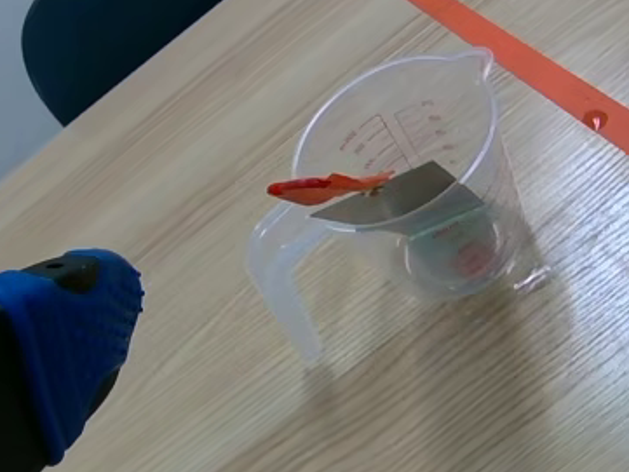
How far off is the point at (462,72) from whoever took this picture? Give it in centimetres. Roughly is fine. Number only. 29
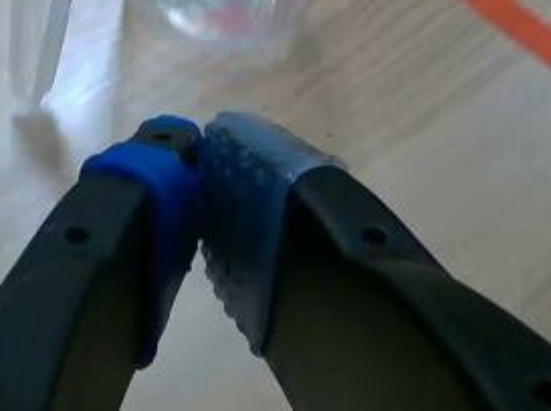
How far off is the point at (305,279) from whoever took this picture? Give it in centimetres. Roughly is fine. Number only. 10
